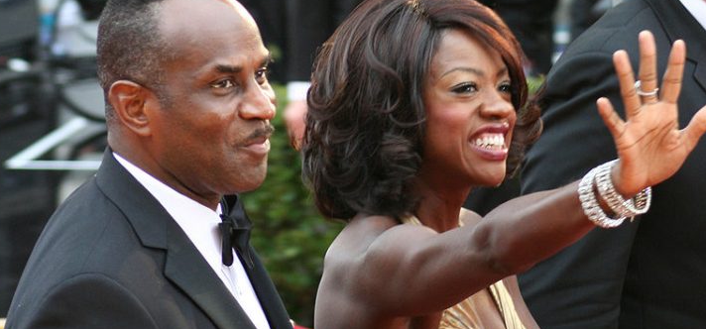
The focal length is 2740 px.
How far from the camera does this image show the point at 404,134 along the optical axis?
5.79 m

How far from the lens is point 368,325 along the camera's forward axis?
549 cm

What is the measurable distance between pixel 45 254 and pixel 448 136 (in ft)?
3.70

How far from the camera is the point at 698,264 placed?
22.5 feet

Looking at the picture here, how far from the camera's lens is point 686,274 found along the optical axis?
22.6 feet

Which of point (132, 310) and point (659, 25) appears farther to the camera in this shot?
point (659, 25)

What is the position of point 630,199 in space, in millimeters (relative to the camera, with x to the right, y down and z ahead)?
(475, 60, 4694)

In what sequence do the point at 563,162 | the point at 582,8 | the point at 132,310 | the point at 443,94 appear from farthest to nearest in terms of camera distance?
1. the point at 582,8
2. the point at 563,162
3. the point at 443,94
4. the point at 132,310

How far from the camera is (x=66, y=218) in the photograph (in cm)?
504

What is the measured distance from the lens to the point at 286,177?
10.4m

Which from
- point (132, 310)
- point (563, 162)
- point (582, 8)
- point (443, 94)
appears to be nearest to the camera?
point (132, 310)

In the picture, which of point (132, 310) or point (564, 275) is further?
point (564, 275)

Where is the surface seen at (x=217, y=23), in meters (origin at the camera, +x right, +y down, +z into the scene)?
(-0.26, -0.27, 5.16)

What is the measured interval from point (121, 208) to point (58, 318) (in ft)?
1.68

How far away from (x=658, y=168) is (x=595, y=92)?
7.73ft

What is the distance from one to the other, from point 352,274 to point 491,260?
74cm

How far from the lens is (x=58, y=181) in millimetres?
14693

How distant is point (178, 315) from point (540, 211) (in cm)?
70

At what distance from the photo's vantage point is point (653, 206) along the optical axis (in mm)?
6885

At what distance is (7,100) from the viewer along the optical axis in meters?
16.0

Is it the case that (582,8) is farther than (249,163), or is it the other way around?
(582,8)

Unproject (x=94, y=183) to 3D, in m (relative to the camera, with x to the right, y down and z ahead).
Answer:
(-0.49, 0.04, 5.24)

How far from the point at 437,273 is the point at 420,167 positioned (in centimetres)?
94
